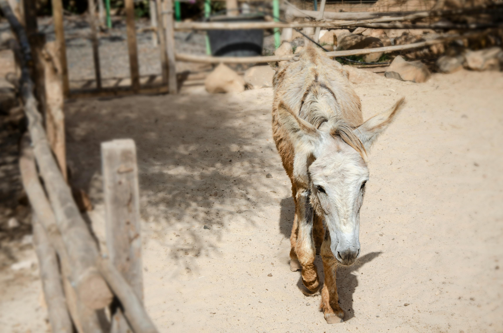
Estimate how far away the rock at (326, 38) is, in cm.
721.5
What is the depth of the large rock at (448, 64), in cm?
540.2
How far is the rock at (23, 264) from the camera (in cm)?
371.9
